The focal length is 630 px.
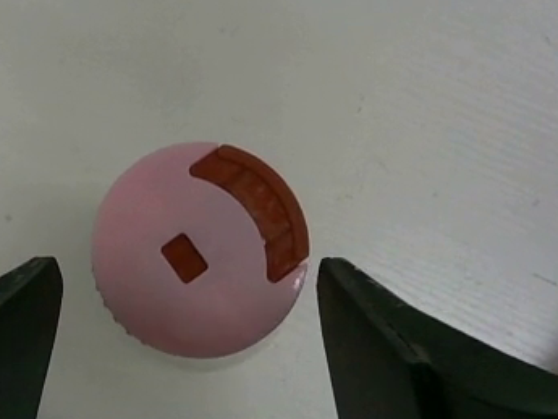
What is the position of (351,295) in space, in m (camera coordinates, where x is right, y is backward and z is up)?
(0.013, -0.119, -0.016)

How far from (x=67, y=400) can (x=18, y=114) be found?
111 millimetres

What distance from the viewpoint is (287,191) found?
137 mm

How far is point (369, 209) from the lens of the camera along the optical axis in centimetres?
24.9

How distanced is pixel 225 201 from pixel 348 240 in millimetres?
118

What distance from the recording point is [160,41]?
0.251 metres

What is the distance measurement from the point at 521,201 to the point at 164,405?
6.20 inches

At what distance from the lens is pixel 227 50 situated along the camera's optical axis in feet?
0.832

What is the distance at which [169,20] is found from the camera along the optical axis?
0.253 meters

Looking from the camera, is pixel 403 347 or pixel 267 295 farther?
pixel 267 295

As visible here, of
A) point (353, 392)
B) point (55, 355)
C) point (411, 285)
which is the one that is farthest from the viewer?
point (411, 285)

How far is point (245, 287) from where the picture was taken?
0.132 m

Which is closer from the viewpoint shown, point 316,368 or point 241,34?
point 316,368

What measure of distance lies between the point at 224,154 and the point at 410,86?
0.144 m

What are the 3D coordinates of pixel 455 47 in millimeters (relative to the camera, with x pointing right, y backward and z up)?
(71, -266, 66)

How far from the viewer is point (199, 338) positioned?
129 mm

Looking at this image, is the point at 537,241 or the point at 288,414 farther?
the point at 537,241

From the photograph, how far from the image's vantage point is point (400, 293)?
0.244 meters

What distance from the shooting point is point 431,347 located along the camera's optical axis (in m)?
0.093

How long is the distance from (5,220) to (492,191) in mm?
189

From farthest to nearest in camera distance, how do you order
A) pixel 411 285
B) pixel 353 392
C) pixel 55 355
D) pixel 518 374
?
1. pixel 411 285
2. pixel 55 355
3. pixel 353 392
4. pixel 518 374

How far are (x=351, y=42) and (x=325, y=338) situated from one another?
0.151 meters

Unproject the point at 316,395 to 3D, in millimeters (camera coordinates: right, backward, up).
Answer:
(13, -234, -68)
